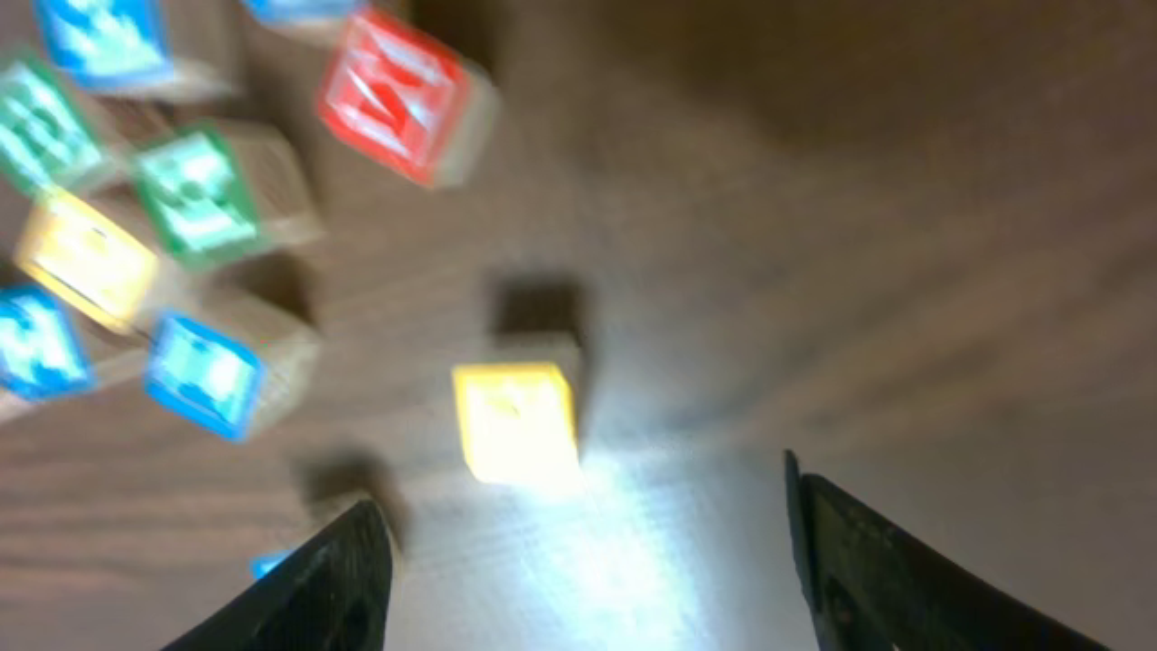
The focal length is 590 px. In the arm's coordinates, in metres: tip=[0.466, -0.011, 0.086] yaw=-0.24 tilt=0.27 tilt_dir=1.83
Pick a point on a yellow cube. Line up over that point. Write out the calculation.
Yellow cube: pixel (512, 396)
Going straight down, the gripper lands at: (612, 377)
Error right in the image ≈ -0.025 m
Error up in the image ≈ 0.002 m
Image right, in the arm's axes = (cos(yaw), sin(yaw)) = (cos(-0.24), sin(-0.24)) = (0.971, -0.238)
Image up, in the arm's axes = (-sin(yaw), cos(yaw)) = (0.238, 0.971)
Move = error right × image right + error up × image up = -0.025 × (0.971, -0.238) + 0.002 × (0.238, 0.971) = (-0.024, 0.008) m
Target = tip + move = (0.466, -0.011) + (-0.024, 0.008) = (0.442, -0.003) m
Length of the move = √((-0.024)² + 0.008²) = 0.025 m
Already lined up (within 0.02 m)? 0.025 ≥ 0.02, so no
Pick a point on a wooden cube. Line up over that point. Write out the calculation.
Wooden cube: pixel (407, 105)
Going straight down, the gripper lands at: (612, 377)
Error right in the image ≈ -0.050 m
Error up in the image ≈ 0.076 m
Image right, in the arm's axes = (cos(yaw), sin(yaw)) = (cos(-0.24), sin(-0.24)) = (0.971, -0.238)
Image up, in the arm's axes = (-sin(yaw), cos(yaw)) = (0.238, 0.971)
Move = error right × image right + error up × image up = -0.050 × (0.971, -0.238) + 0.076 × (0.238, 0.971) = (-0.030, 0.086) m
Target = tip + move = (0.466, -0.011) + (-0.030, 0.086) = (0.436, 0.075) m
Length of the move = √((-0.030)² + 0.086²) = 0.091 m
Already lined up (within 0.02 m)? 0.091 ≥ 0.02, so no
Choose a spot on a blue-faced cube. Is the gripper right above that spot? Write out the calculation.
Blue-faced cube: pixel (46, 367)
Going straight down, the gripper lands at: (612, 377)
Error right in the image ≈ -0.171 m
Error up in the image ≈ 0.004 m
Image right, in the arm's axes = (cos(yaw), sin(yaw)) = (cos(-0.24), sin(-0.24)) = (0.971, -0.238)
Image up, in the arm's axes = (-sin(yaw), cos(yaw)) = (0.238, 0.971)
Move = error right × image right + error up × image up = -0.171 × (0.971, -0.238) + 0.004 × (0.238, 0.971) = (-0.165, 0.045) m
Target = tip + move = (0.466, -0.011) + (-0.165, 0.045) = (0.301, 0.034) m
Length of the move = √((-0.165)² + 0.045²) = 0.171 m
Lined up (within 0.02 m)? 0.171 ≥ 0.02, so no
